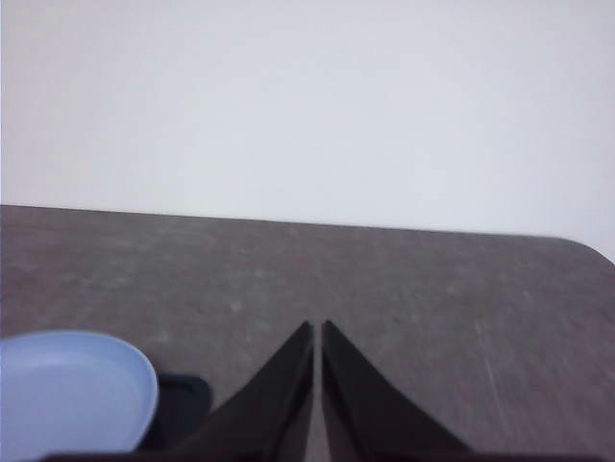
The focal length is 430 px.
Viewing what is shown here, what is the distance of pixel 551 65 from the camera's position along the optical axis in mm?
656

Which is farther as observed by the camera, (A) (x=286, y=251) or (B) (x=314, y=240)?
(B) (x=314, y=240)

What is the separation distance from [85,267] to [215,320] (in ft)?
0.72

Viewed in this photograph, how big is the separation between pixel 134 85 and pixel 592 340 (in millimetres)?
714

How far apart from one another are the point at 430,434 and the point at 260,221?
0.70 m

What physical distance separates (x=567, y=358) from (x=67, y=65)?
78.0 centimetres

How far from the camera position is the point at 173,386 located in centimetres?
38.2

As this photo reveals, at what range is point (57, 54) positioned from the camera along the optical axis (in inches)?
26.09

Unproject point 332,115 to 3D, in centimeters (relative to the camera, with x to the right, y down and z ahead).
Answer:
(2.7, -18.1, 69.1)

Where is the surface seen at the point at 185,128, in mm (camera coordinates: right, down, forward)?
(-210, -164, 703)

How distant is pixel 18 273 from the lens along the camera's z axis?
0.55 m

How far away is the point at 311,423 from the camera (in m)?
0.36

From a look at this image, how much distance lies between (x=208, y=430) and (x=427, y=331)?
17.66 inches

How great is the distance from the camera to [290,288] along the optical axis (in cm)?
55.8

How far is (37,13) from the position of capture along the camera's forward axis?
64.0 centimetres

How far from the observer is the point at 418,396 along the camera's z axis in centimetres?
39.6

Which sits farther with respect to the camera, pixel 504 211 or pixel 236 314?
pixel 504 211

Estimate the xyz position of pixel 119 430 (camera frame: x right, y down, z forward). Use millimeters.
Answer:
(-147, 150, 327)

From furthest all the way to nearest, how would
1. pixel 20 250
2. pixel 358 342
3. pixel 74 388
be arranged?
1. pixel 20 250
2. pixel 358 342
3. pixel 74 388

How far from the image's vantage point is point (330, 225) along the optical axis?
2.496 ft

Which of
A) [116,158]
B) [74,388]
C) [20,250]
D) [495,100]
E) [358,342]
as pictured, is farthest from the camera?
[116,158]

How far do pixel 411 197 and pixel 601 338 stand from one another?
343 mm

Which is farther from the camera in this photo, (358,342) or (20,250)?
(20,250)
